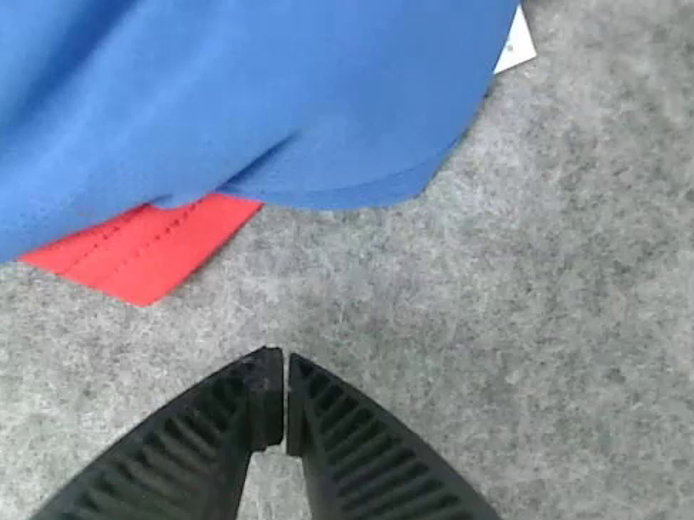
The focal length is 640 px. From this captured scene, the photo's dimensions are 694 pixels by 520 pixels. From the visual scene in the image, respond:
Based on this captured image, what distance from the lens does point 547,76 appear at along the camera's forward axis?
14.5 cm

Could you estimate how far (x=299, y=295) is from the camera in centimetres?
14.1

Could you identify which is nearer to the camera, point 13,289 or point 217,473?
point 217,473

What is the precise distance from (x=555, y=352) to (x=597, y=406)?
14mm

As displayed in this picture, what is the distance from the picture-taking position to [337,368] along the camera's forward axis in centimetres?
13.9

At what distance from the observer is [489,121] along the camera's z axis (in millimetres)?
144

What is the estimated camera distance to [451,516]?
0.09 m

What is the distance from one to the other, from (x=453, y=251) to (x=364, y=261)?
0.78 inches

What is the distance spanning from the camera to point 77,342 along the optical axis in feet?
0.46

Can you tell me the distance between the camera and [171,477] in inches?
3.57

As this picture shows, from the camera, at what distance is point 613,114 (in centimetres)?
14.4

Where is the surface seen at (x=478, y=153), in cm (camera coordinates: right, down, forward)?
(2.9, -2.4, 14.4)

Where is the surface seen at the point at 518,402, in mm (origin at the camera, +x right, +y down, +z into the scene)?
(36, 30, 138)

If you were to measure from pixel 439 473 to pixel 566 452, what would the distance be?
5.5 cm

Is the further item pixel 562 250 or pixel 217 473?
pixel 562 250

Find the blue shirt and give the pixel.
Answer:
[173,79]

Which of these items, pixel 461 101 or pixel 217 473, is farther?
pixel 461 101

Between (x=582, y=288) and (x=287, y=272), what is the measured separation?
64 mm
